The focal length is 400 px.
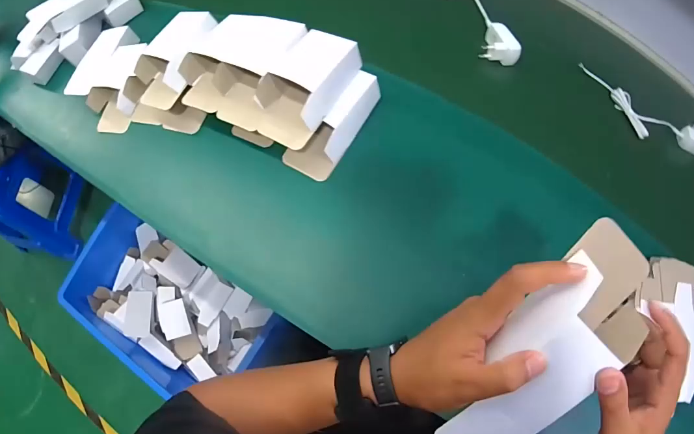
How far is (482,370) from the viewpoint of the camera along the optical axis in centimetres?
22.7

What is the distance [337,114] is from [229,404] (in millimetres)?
330

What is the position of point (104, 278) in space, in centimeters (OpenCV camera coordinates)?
(-69.4, 15.9, 99.2)

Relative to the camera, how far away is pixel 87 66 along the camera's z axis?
0.53m

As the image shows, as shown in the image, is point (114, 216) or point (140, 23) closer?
point (140, 23)

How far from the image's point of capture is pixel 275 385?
29.8cm

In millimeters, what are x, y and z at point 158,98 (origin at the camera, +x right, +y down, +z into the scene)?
(-252, -172, 493)

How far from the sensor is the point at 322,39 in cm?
44.6

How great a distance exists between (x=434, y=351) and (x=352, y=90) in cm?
32.3

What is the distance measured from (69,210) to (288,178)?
1.16 m

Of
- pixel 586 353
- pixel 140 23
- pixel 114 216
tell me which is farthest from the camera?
pixel 114 216

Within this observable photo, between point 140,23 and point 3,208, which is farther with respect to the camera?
point 3,208

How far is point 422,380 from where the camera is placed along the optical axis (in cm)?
25.6

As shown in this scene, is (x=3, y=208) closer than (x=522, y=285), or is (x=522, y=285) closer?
(x=522, y=285)

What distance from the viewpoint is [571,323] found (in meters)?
0.21

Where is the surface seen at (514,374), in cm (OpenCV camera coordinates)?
(10.6, 9.2, 21.7)

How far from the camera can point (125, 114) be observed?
20.78 inches

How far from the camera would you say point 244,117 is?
1.492 ft

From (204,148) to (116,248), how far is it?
69.6cm

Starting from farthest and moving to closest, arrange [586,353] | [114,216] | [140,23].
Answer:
[114,216] → [140,23] → [586,353]

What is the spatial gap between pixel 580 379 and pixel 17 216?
150.3cm

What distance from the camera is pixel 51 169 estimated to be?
1192 millimetres

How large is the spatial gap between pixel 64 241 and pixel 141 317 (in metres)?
0.66
